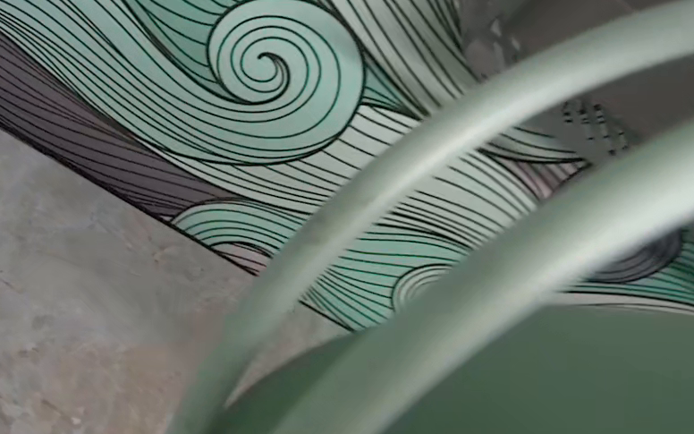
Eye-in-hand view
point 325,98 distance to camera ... 21 inches
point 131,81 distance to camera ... 20 inches
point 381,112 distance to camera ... 21 inches
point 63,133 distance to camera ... 22 inches
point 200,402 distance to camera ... 3 inches
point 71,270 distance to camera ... 19 inches
